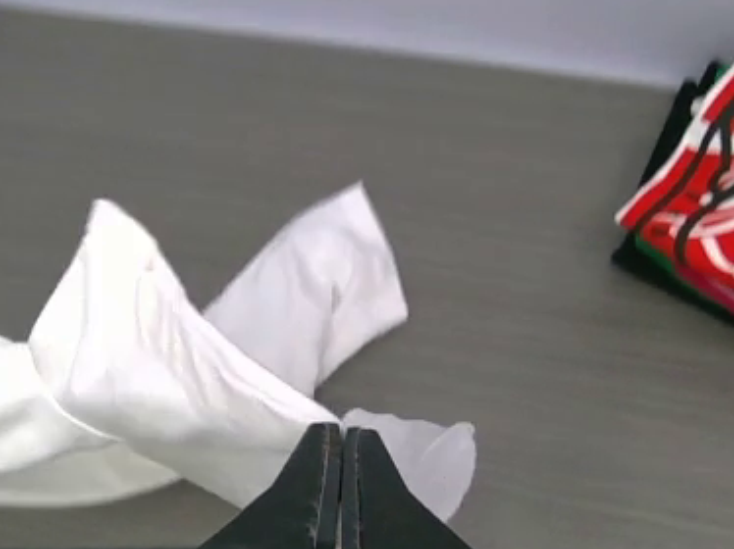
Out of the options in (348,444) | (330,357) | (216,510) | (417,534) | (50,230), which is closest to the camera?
(417,534)

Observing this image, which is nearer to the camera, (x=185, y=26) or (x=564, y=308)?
(x=564, y=308)

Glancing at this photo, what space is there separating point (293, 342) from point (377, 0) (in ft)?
1.194

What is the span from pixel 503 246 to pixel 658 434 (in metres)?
0.199

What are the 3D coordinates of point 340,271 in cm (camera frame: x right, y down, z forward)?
(-2.2, -0.1, 63.1)

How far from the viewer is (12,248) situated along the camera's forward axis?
0.691 m

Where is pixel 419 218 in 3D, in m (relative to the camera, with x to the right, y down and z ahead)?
(0.045, -0.047, 0.680)

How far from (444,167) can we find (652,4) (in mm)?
229

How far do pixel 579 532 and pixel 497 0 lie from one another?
47.9 centimetres

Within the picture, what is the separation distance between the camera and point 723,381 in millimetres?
587

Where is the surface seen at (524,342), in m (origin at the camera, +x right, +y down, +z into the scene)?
(0.126, 0.055, 0.614)

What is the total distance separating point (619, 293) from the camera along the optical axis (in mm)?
632

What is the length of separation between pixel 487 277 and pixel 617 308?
107 mm

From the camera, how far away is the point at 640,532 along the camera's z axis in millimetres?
532

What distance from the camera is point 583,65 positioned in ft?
2.509

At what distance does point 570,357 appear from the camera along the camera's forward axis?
60.4 cm

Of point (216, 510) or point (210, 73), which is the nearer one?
point (216, 510)

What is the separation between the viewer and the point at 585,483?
0.553 meters

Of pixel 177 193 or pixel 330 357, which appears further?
pixel 177 193

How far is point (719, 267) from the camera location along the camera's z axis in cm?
52.8

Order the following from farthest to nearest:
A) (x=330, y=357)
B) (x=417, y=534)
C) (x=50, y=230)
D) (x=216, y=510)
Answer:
1. (x=50, y=230)
2. (x=330, y=357)
3. (x=216, y=510)
4. (x=417, y=534)

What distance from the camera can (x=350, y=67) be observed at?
778 mm

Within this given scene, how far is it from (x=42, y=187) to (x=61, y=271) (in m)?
0.100
